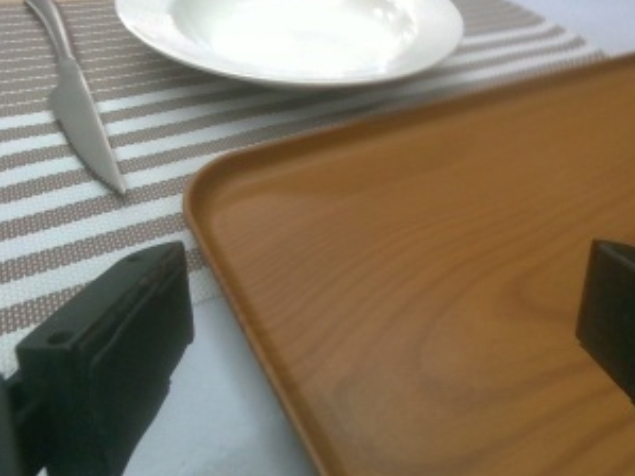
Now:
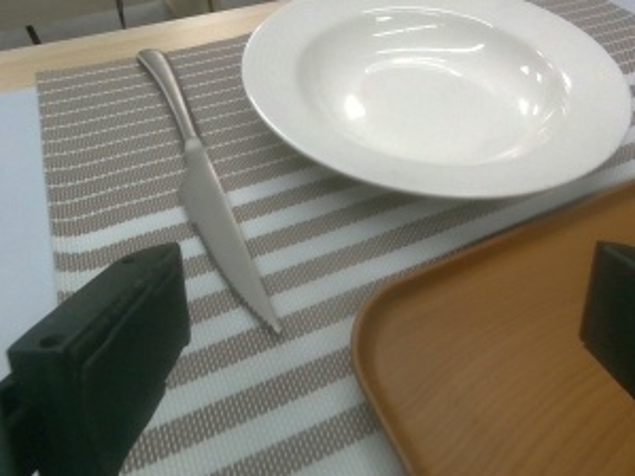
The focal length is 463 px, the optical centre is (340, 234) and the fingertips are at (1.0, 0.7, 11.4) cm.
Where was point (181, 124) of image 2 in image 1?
[59, 49]
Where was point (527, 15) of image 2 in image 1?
out of view
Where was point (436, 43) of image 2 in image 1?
out of view
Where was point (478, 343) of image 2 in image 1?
[309, 204]
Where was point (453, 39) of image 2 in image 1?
out of view
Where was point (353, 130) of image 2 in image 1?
[223, 57]
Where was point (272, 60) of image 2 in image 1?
out of view
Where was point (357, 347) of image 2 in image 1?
[190, 203]
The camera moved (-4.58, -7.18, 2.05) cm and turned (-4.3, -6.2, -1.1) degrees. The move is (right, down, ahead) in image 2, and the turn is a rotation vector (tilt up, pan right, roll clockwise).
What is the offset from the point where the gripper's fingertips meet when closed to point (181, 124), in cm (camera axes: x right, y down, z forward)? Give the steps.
Match in image 1: (59, 49)
Lens distortion: small
With the camera's turn undone = (59, 49) rotated by (4.3, 6.2, 1.1) degrees = (120, 15)
Disparity in y = 15 - 124 = -109 px
Pixels from centre = 15 - 234 = -219 px
Depth = (focal length * move down - pixels from centre * move ahead) / disparity = (463 * (-7.18) - (-219) * 2.05) / (-109) = (-3324.34 - (-448.95)) / (-109) = -2875.39 / (-109) = 26.4 cm
Right of the camera = (x - centre x) * depth / focal length = (181 - 340) * 26.4 / 463 = -9.1 cm
Down from the camera = (y - centre y) * depth / focal length = (124 - 234) * 26.4 / 463 = -6.3 cm
Offset = (right, down, depth) - fingertips = (-9.1, -6.3, 26.4) - (1.0, 0.7, 11.4) = (-10.1, -7.0, 15.0) cm
Between the fingers? no
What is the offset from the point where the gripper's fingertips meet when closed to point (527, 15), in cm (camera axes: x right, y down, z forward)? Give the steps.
Match in image 1: out of view, so can't triangulate
Depth ~ 29.9 cm
Right of the camera = (x - centre x) * depth / focal length = (527 - 340) * 29.9 / 463 = 12.1 cm
Down from the camera = (y - centre y) * depth / focal length = (15 - 234) * 29.9 / 463 = -14.1 cm
Offset = (right, down, depth) - fingertips = (12.1, -14.1, 29.9) - (1.0, 0.7, 11.4) = (11.1, -14.8, 18.5) cm
Between the fingers? no
